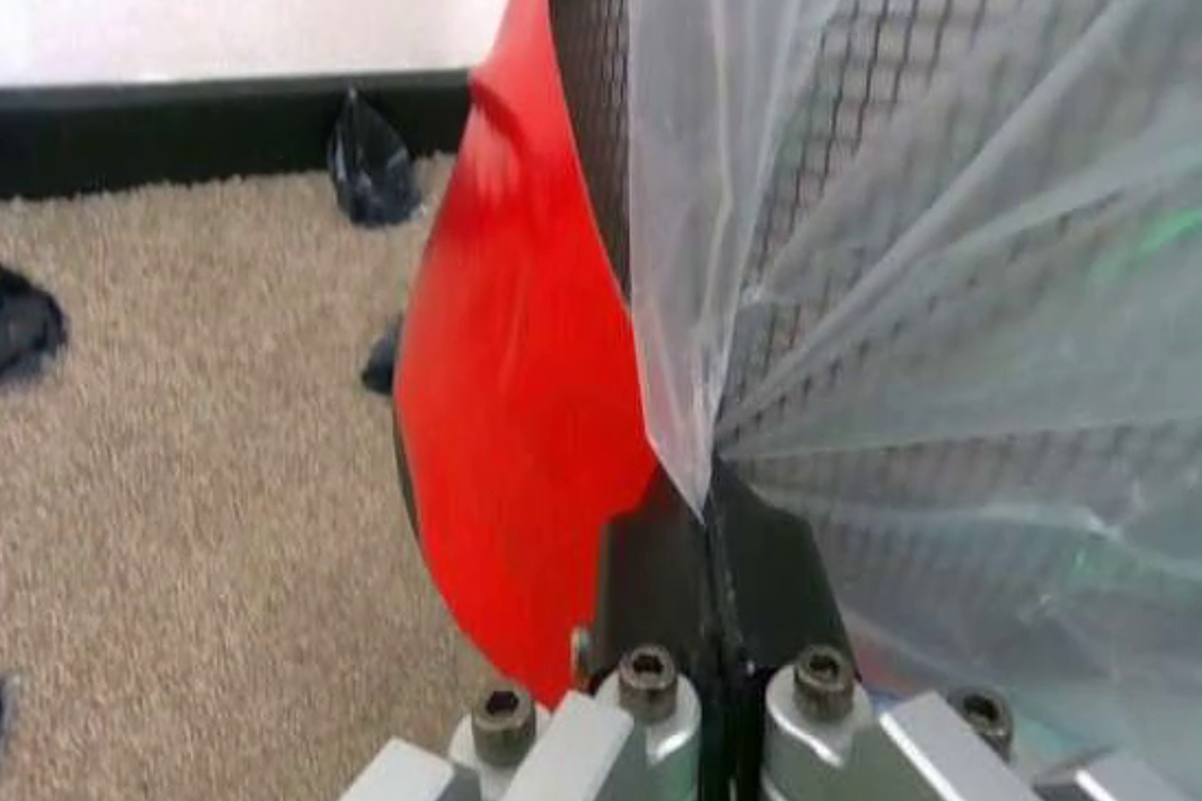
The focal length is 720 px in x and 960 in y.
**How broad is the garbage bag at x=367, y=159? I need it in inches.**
1.9 inches.

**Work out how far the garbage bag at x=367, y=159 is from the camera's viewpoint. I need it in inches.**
17.9 inches.

